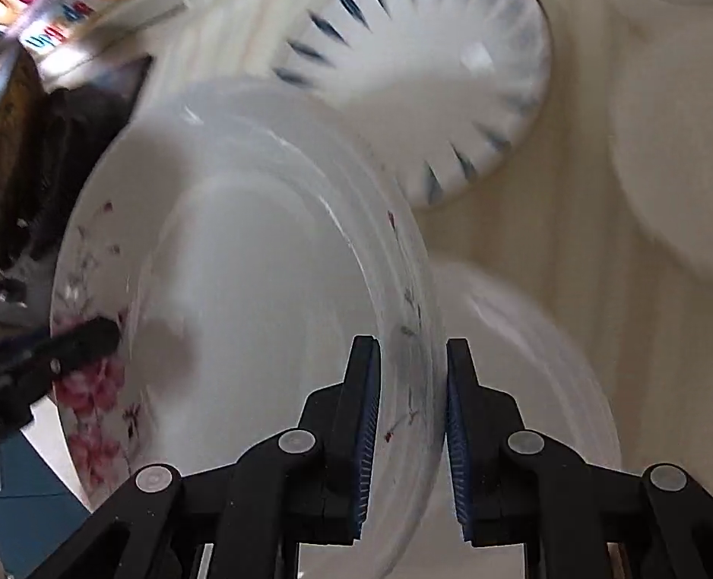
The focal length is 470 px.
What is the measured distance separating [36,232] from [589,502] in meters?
0.527

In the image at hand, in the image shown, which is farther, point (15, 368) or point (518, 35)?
point (518, 35)

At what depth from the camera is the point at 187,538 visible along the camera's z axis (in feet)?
0.235

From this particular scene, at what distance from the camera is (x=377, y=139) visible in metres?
0.275

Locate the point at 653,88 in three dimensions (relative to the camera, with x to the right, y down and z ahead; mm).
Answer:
(119, -79, 150)

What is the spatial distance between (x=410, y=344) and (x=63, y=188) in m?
0.470

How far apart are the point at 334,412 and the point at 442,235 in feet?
0.558

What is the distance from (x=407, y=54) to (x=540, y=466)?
269mm

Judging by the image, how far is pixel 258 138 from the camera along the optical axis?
0.164 m

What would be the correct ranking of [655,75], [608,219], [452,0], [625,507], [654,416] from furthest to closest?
[452,0]
[608,219]
[654,416]
[655,75]
[625,507]

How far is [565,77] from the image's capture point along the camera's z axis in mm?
219

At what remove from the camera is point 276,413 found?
0.551 feet

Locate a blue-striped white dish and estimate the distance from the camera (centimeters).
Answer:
(426,58), 26.5 centimeters

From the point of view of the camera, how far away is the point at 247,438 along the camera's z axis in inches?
6.93

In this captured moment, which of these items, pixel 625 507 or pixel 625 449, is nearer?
pixel 625 507

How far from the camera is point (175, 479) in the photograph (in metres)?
0.075

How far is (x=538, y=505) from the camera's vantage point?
0.066 m

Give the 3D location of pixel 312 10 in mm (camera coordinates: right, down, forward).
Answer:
(-35, -194, 289)
